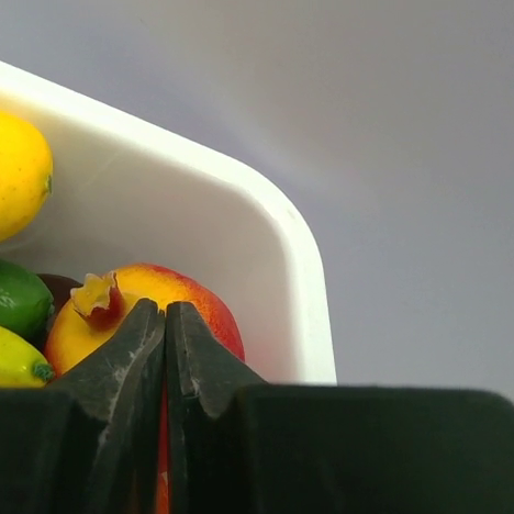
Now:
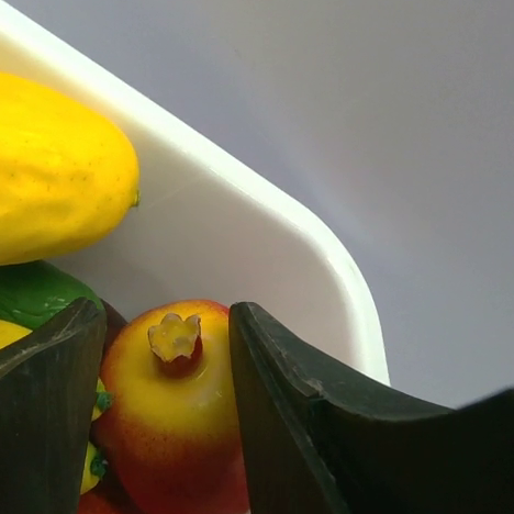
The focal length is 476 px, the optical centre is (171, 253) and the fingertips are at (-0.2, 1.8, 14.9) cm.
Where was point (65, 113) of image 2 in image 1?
out of view
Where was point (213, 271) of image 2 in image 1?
[161, 235]
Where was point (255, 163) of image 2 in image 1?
[178, 126]
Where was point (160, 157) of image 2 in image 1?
[80, 139]
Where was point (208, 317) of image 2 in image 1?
[134, 275]
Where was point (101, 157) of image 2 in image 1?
out of view
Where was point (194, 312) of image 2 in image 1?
[121, 276]
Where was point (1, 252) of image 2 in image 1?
out of view
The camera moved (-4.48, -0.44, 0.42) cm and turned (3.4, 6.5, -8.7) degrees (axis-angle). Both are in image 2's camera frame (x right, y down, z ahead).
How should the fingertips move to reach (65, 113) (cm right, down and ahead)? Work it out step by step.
Same point in image 1: out of view, so can't triangulate
Depth ≈ 13.8 cm
Right of the camera = (x − centre x) × depth / focal length = (65 − 171) × 13.8 / 476 = -3.1 cm
Down from the camera = (y − centre y) × depth / focal length = (113 − 253) × 13.8 / 476 = -4.1 cm
From the fingertips = (right, down, depth) − fingertips = (-3.1, -4.1, 13.8) − (-0.2, 1.8, 14.9) = (-2.9, -5.9, -1.1) cm
Would closing now pinch that exact spot? no
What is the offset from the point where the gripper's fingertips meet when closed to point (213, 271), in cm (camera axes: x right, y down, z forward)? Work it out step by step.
Same point in image 1: (161, 235)
Lens distortion: small
Corrected for the turn = (161, 235) rotated by (-3.4, -6.5, 8.7) degrees = (108, 258)
Parallax in x = 108 − 213 = -105 px
Pixels from centre = 108 − 171 = -63 px
Depth = (focal length × move right − pixels from centre × move ahead) / parallax = (476 × (-4.48) − (-63) × 0.42) / (-105) = (-2132.48 − (-26.46)) / (-105) = -2106.02 / (-105) = 20.1 cm
Right of the camera = (x − centre x) × depth / focal length = (213 − 171) × 20.1 / 476 = 1.8 cm
Down from the camera = (y − centre y) × depth / focal length = (271 − 253) × 20.1 / 476 = 0.8 cm
From the fingertips = (right, down, depth) − fingertips = (1.8, 0.8, 20.1) − (-0.2, 1.8, 14.9) = (2.0, -1.0, 5.2) cm
Would closing now pinch that exact spot? no
